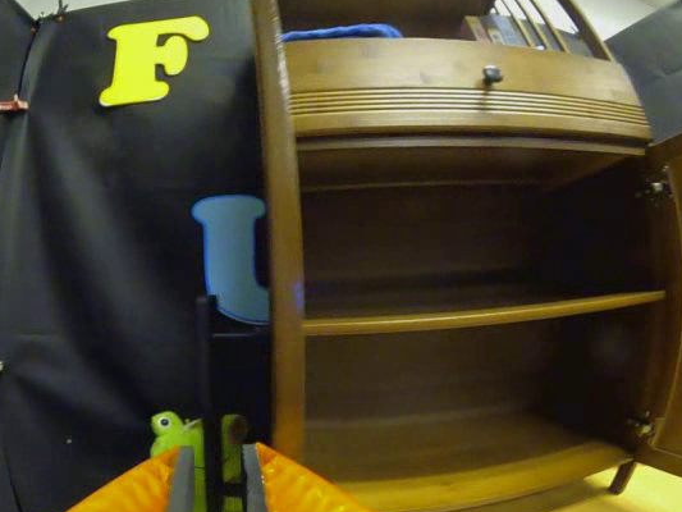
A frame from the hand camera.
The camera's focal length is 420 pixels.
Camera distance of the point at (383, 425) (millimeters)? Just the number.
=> 822
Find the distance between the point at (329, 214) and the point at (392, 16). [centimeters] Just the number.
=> 59.4
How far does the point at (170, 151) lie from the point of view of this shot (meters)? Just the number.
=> 0.855
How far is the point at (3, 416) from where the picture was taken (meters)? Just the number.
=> 0.621
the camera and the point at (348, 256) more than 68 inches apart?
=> no
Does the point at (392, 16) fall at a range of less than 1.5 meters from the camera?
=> yes
